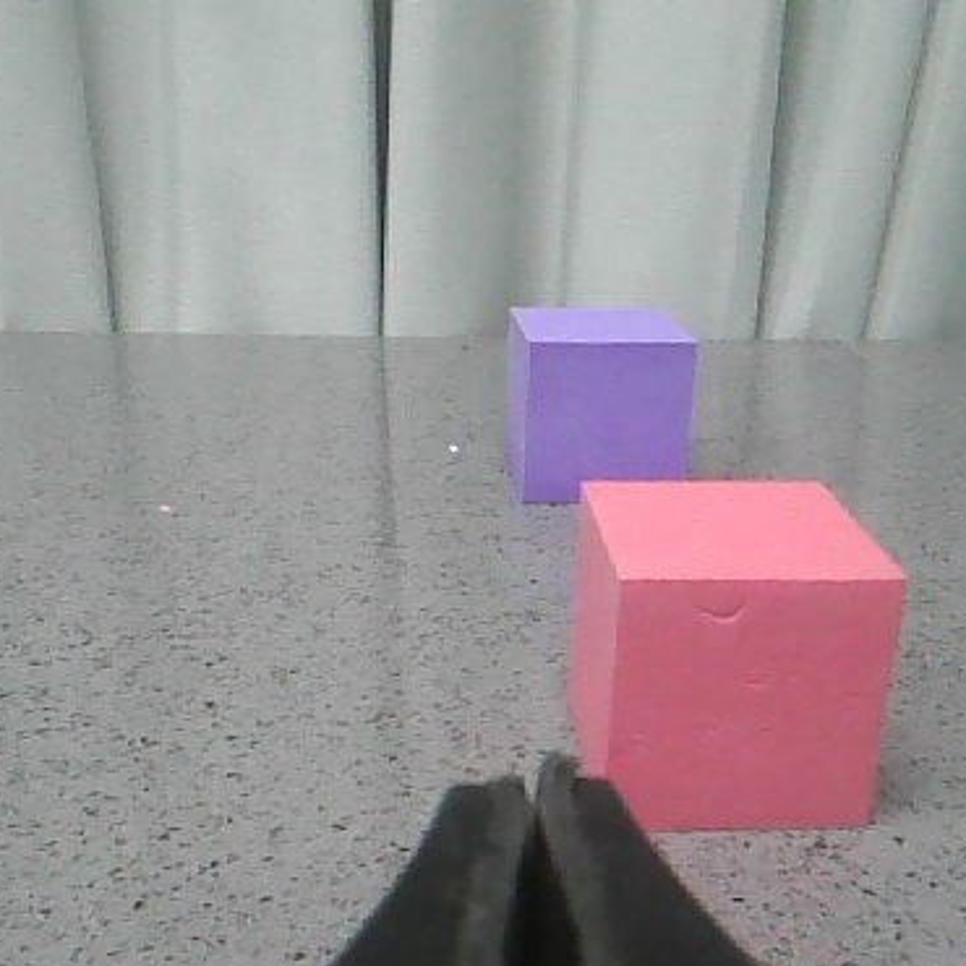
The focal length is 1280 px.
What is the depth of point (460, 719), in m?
0.32
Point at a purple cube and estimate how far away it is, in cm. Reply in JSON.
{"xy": [604, 379], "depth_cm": 44.7}
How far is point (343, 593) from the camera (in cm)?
38.7
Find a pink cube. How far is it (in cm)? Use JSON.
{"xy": [737, 633], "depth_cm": 25.8}
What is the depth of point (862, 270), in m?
0.72
